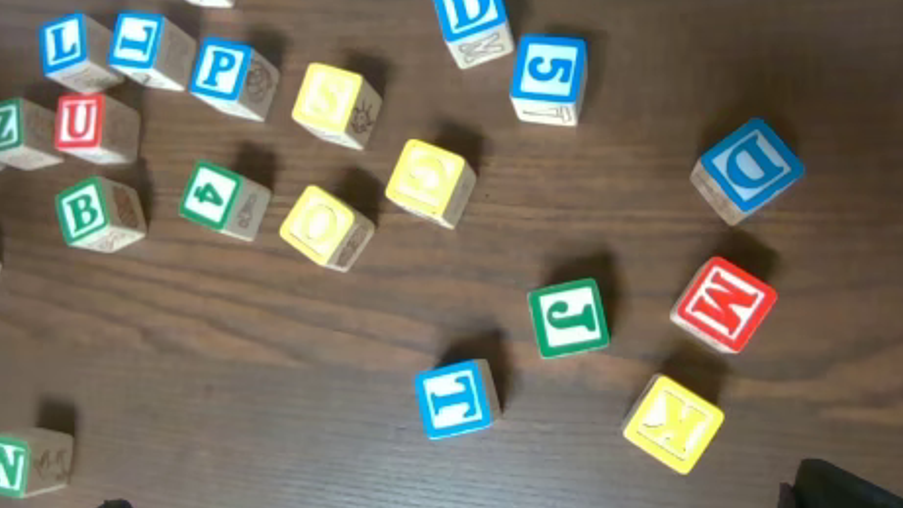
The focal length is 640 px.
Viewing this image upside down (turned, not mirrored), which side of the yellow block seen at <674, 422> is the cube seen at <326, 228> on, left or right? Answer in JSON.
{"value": "right"}
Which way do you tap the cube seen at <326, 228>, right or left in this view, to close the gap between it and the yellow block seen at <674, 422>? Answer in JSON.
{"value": "right"}
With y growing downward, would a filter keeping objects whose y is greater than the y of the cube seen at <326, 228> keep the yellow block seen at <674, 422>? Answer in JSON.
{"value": "yes"}
